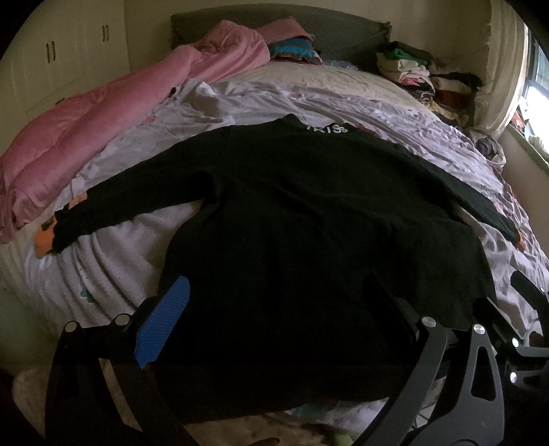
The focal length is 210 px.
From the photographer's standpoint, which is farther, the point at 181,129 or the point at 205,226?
the point at 181,129

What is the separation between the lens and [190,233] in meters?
0.187

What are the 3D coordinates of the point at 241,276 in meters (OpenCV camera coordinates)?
(-0.028, 0.049, 0.173)

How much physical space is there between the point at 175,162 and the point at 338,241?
0.848ft

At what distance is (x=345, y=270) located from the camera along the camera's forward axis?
7.39 inches

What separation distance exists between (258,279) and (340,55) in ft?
6.906

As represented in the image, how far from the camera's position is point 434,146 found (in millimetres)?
454

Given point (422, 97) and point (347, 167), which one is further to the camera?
point (422, 97)

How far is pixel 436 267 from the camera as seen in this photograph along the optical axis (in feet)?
0.613

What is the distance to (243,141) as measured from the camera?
32.9cm

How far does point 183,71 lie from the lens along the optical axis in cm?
59.7

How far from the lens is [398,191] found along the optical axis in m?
0.282

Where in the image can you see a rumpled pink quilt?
(103, 120)

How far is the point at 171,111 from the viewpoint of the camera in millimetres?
500

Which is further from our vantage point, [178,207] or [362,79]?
[362,79]

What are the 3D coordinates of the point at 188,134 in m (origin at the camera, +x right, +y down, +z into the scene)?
(-0.162, -0.159, 0.356)

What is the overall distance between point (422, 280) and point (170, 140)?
453 millimetres

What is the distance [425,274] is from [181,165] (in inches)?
13.86
